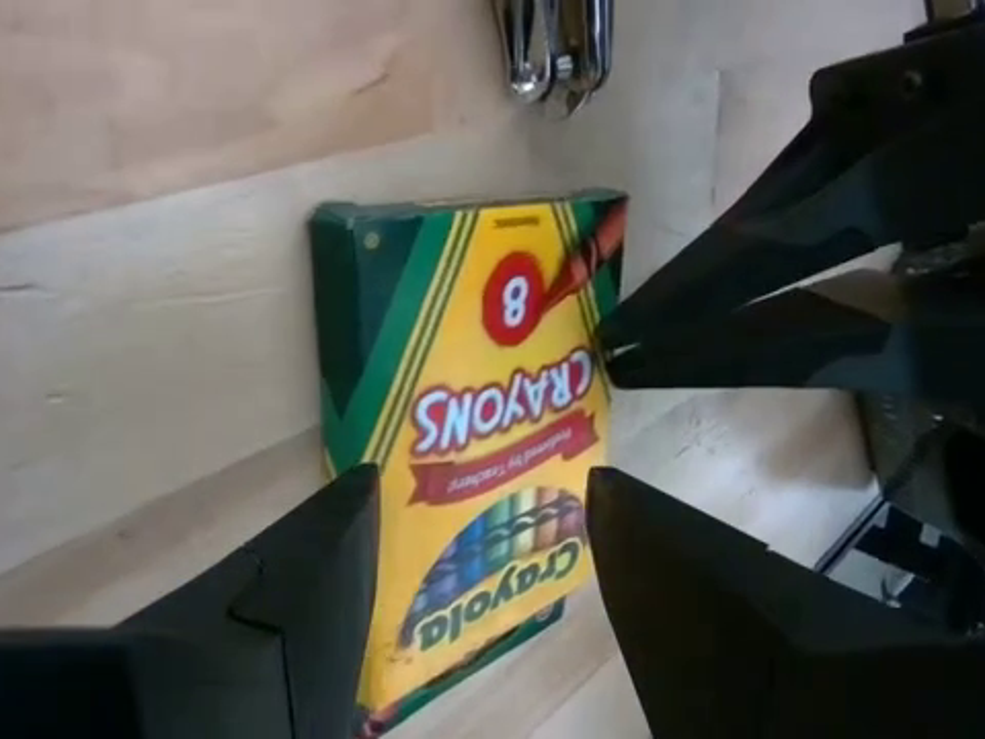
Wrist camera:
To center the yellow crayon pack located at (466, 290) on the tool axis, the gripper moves 0.3 centimetres to the left and 3.0 centimetres up.
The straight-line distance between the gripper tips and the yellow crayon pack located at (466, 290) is 3.4 centimetres.
